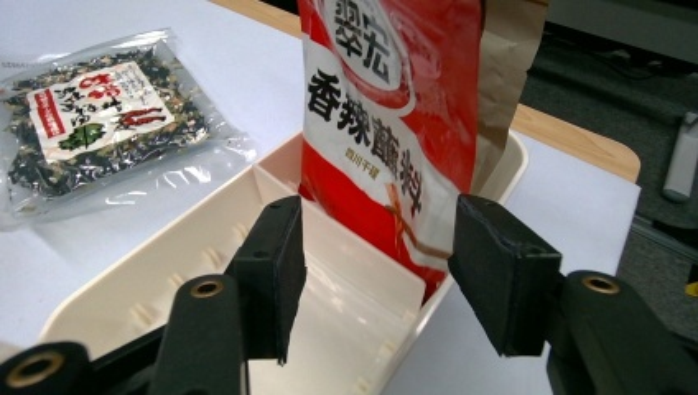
So which is further, the spot at pixel column 254, row 135 or the spot at pixel column 427, row 282? The spot at pixel column 254, row 135
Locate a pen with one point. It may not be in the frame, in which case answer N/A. N/A
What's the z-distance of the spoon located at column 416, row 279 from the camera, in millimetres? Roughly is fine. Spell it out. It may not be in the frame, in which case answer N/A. N/A
Work out how far the spot at pixel column 680, row 239 is from the camera's viewpoint. (Unit: millimetres) Roughly is fine. Spell it out. One thousand ninety-seven millimetres
Which is closest to the camera between the red packet located at column 387, row 106 and the spot at pixel column 344, row 122? It may not be in the frame, in which case answer N/A. The red packet located at column 387, row 106
